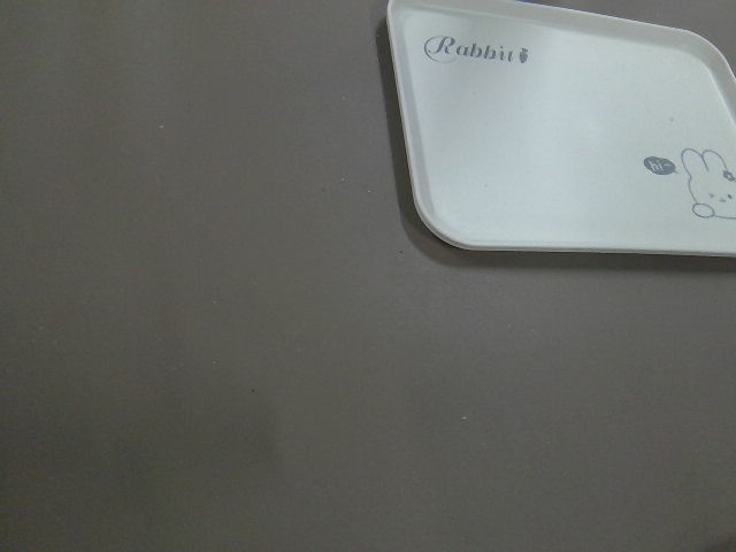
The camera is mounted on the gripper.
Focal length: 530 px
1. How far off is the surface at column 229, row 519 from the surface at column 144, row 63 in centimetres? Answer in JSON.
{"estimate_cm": 26.7}
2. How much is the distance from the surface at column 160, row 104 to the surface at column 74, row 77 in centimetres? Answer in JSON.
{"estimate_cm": 5.1}
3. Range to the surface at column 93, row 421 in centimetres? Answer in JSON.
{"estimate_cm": 24.0}
